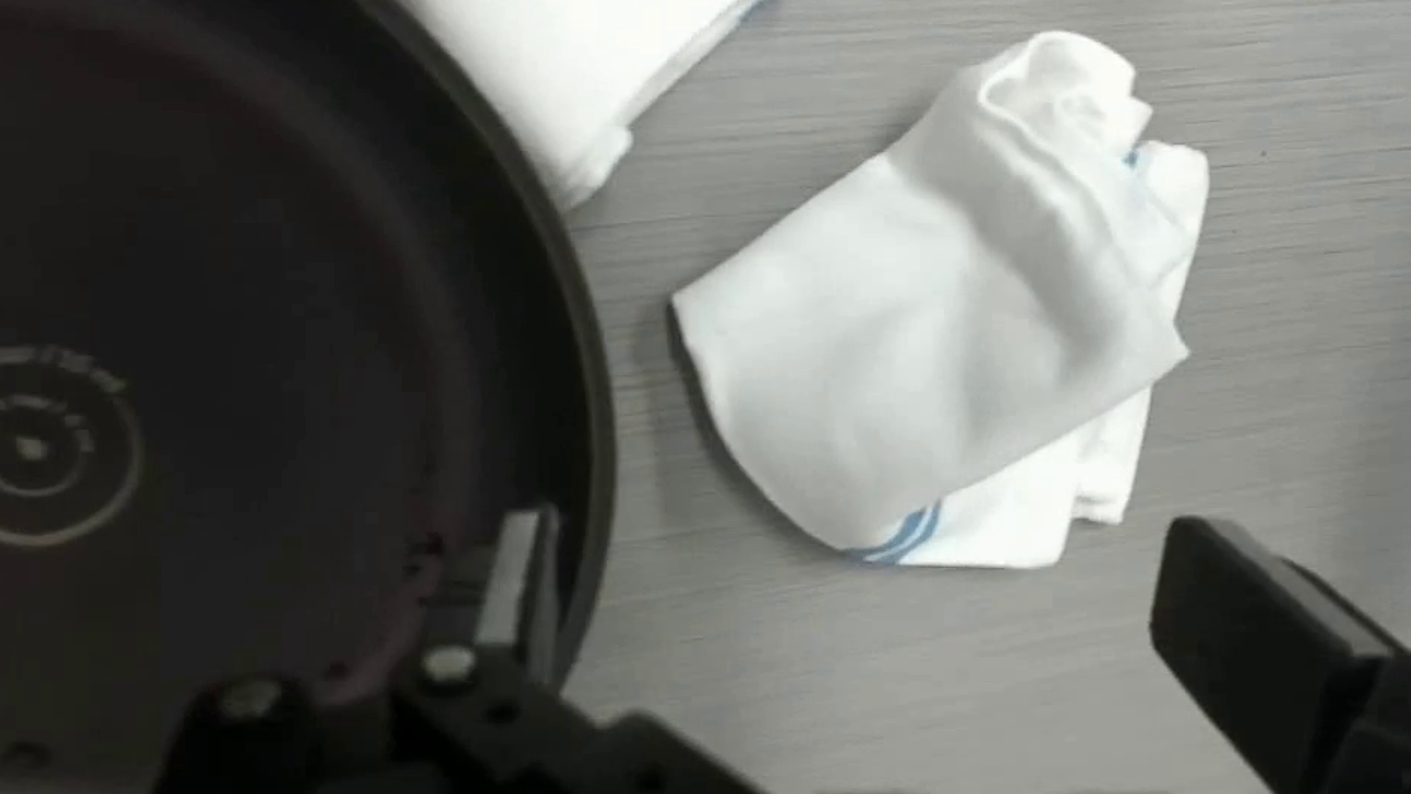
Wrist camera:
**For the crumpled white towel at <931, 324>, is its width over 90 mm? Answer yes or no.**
Yes.

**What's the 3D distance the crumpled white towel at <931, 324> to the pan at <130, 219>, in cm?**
The distance is about 24.2 cm.

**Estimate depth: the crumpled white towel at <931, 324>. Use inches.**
Depth: 14.3 in.

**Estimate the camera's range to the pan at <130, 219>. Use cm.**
About 29.7 cm from the camera.

